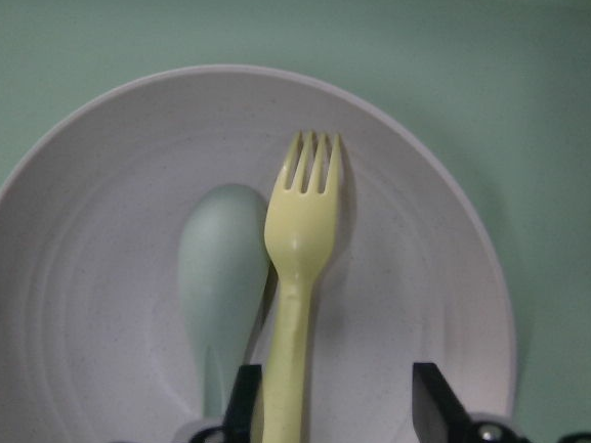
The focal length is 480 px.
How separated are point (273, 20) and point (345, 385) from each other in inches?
5.65

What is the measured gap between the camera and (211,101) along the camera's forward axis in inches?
6.68

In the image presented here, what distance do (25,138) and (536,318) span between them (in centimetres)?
21.6

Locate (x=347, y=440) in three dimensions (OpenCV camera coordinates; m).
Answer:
(0.020, 0.082, 0.178)

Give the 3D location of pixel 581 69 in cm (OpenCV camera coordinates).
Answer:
(10.5, -5.6, 17.3)

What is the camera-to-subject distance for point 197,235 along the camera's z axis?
175mm

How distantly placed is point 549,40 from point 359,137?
0.268 ft

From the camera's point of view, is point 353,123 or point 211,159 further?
point 211,159

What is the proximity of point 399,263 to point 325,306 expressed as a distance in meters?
0.032

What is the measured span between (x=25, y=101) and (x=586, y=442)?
0.736ft

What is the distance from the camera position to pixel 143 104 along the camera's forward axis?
0.555 feet

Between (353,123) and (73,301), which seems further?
(73,301)

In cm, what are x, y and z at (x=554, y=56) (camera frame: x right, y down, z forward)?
(9.6, -6.1, 17.4)

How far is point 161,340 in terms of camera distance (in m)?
0.190

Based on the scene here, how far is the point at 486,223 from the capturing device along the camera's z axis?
178 mm

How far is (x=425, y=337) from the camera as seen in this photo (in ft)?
0.566

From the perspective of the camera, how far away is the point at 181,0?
19.1 cm

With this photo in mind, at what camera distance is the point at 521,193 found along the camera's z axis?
0.578ft

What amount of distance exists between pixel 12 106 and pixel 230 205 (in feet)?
0.352

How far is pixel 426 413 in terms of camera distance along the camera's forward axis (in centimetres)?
13.8

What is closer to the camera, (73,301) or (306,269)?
(306,269)
